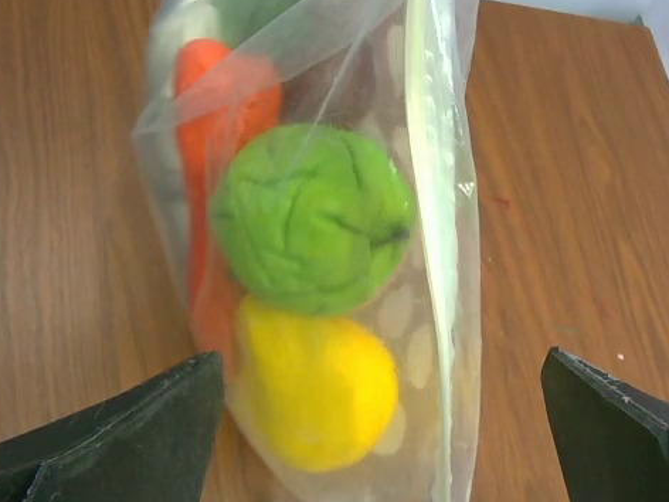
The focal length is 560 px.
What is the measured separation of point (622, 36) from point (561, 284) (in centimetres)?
35.7

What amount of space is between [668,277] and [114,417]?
22.74 inches

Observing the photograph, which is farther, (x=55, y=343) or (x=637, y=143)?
(x=637, y=143)

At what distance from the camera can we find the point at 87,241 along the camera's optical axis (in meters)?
0.382

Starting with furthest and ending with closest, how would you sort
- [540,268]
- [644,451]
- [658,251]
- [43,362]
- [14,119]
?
[658,251]
[540,268]
[14,119]
[43,362]
[644,451]

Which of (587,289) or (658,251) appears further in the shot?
(658,251)

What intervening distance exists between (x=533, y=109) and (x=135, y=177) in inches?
15.05

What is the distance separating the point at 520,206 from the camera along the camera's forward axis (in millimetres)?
507

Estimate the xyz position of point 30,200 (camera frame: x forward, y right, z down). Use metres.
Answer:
(0.381, -0.196, -0.032)

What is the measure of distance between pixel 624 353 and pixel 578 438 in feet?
1.406

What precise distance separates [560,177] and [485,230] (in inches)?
4.57

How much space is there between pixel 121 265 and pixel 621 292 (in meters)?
0.435

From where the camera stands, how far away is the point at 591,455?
0.107 meters

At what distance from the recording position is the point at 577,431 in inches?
4.58

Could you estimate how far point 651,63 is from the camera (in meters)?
0.652

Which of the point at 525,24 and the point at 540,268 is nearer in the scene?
the point at 540,268

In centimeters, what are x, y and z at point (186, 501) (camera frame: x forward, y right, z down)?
(12.2, -3.3, 5.5)

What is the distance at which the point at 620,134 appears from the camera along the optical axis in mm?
588

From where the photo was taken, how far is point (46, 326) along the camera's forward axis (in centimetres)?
35.6

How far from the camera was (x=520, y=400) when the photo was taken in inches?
17.08

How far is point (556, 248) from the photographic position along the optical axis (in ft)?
1.647

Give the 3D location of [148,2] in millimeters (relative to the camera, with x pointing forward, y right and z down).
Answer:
(464, -144, -193)

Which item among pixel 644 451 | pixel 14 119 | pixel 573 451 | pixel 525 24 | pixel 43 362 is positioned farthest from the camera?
pixel 525 24
